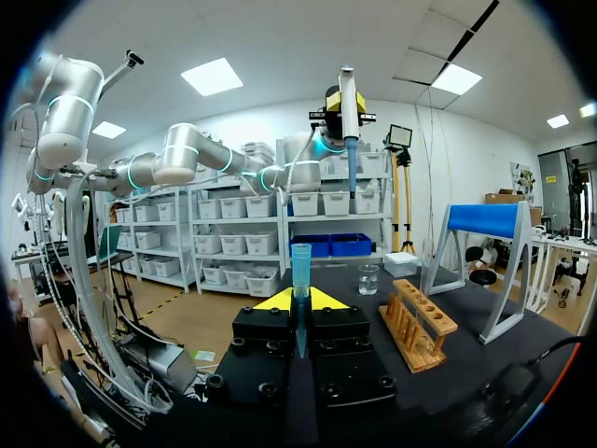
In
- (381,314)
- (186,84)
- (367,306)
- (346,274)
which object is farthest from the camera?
(186,84)

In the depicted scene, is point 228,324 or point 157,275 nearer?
point 228,324

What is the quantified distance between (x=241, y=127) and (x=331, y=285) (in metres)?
2.709

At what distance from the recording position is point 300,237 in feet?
8.054

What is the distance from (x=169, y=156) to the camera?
0.451 metres

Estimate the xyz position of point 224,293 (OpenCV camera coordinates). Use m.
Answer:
(-0.987, 0.958, 2.223)

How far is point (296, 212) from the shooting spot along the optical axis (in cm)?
200.1

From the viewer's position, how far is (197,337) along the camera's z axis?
1.267m

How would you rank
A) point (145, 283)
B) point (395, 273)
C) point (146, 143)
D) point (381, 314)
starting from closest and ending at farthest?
point (381, 314) → point (395, 273) → point (145, 283) → point (146, 143)

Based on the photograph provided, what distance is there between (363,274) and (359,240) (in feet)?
5.631

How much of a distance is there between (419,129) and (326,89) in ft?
4.868

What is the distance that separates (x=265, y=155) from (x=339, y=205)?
1001 mm

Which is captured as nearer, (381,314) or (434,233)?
(381,314)

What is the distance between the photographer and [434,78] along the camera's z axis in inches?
63.04

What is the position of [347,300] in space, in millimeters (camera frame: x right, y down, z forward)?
(134, 244, 537)

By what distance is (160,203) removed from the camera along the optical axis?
107.19 inches

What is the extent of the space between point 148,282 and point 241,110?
308.8 centimetres

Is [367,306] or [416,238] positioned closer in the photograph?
[367,306]

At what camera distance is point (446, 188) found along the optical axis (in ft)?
7.709

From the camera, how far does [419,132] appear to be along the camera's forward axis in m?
2.359

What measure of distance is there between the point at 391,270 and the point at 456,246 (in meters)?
0.291

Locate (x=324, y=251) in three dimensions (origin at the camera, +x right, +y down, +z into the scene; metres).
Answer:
(0.219, 0.340, 1.956)

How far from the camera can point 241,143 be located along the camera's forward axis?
2615mm
